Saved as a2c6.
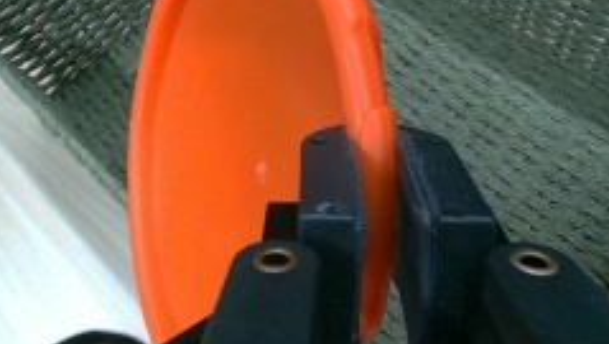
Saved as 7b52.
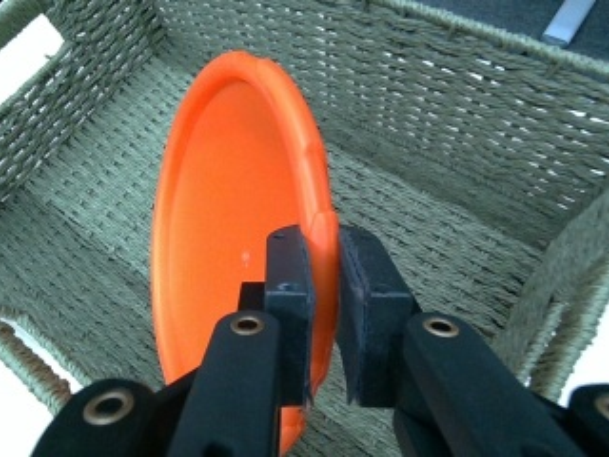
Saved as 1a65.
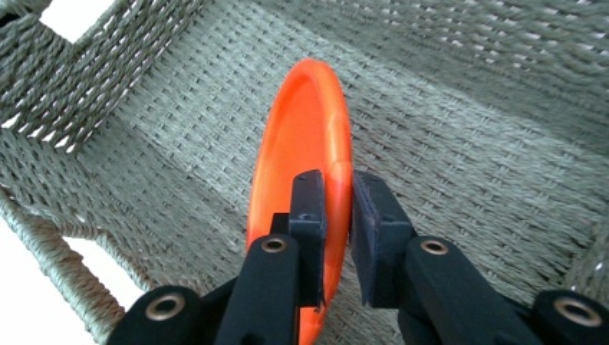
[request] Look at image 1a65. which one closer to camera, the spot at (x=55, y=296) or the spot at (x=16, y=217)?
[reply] The spot at (x=16, y=217).
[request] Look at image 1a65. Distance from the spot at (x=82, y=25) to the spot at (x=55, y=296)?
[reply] 0.304 m.
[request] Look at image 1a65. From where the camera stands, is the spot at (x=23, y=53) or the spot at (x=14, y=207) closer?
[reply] The spot at (x=14, y=207).
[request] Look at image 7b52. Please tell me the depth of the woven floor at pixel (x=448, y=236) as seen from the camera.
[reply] 0.291 m.
